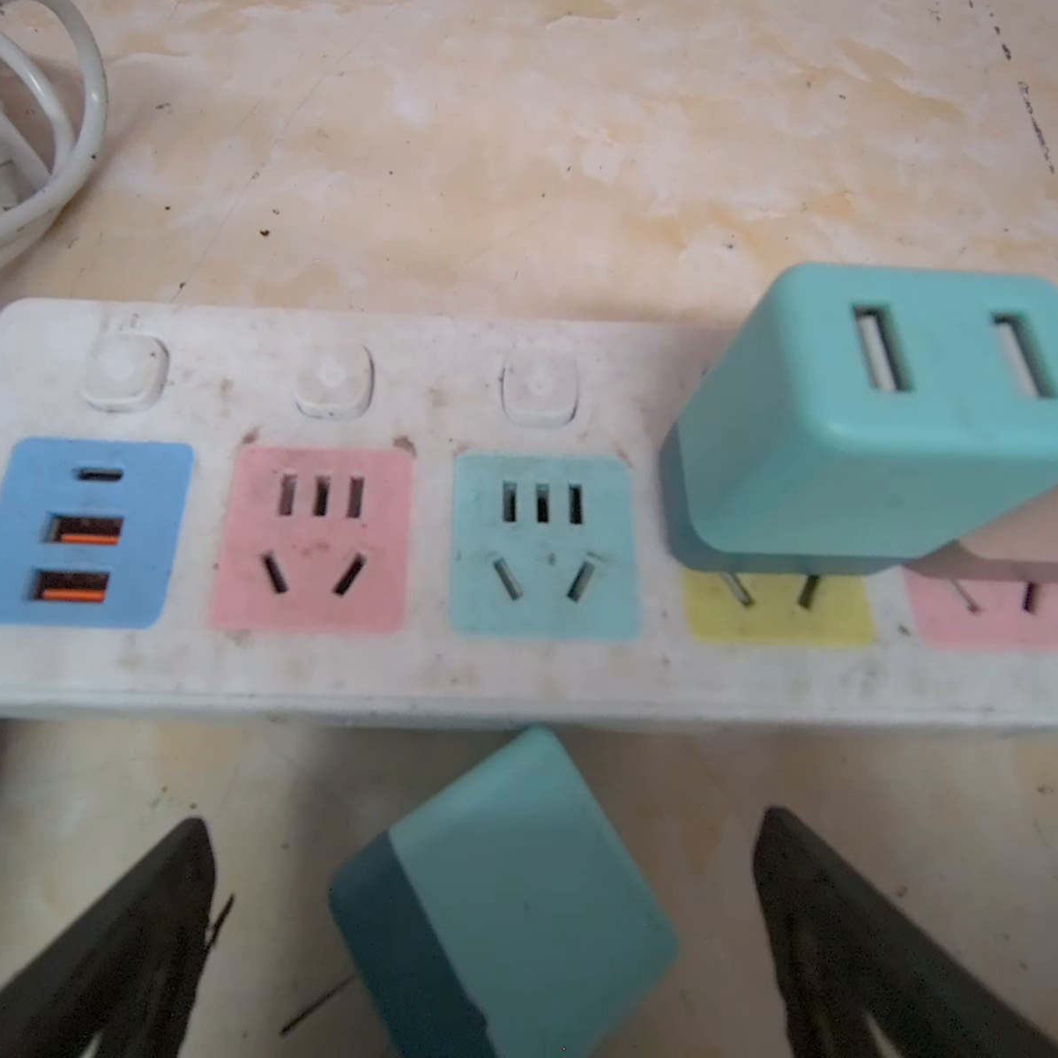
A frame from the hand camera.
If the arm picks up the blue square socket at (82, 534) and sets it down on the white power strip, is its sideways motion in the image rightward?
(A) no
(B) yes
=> (B) yes
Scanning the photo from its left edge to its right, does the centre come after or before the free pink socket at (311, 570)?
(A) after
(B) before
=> (A) after
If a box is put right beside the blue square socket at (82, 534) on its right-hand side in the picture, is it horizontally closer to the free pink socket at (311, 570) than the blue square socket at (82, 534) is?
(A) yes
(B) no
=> (A) yes
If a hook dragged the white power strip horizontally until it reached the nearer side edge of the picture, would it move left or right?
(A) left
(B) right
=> (A) left
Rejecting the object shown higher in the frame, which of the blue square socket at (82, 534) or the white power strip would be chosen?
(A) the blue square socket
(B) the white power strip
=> (A) the blue square socket
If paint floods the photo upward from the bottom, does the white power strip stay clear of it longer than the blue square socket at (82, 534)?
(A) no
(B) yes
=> (B) yes
